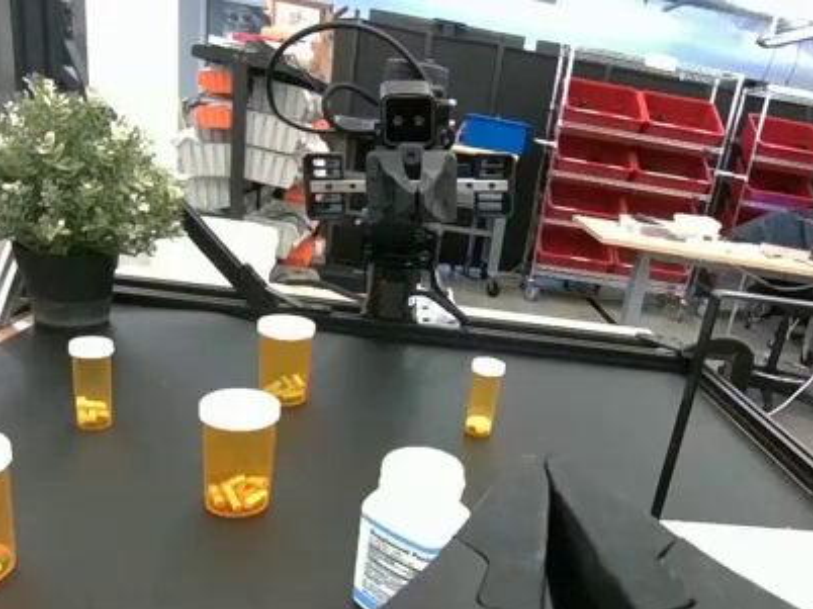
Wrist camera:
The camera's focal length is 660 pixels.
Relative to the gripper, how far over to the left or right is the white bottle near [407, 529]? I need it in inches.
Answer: 1.7 in to the left
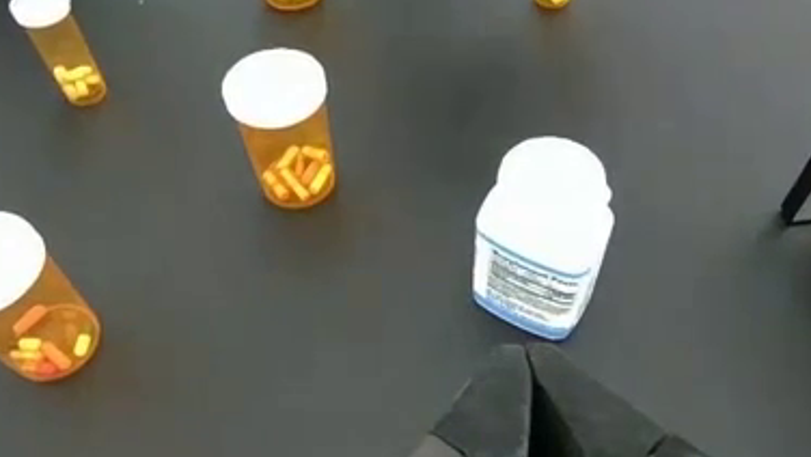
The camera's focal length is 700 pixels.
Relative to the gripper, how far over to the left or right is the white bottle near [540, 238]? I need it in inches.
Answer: 0.8 in to the right
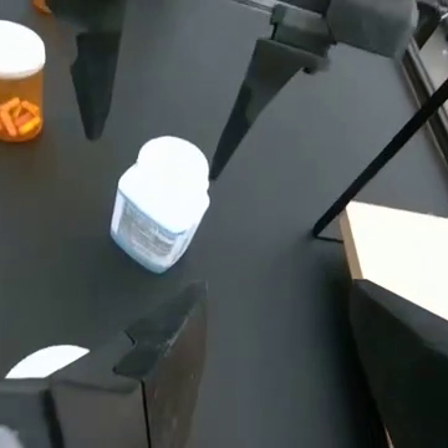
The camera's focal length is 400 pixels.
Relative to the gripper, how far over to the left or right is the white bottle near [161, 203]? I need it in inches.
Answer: 2.1 in to the left
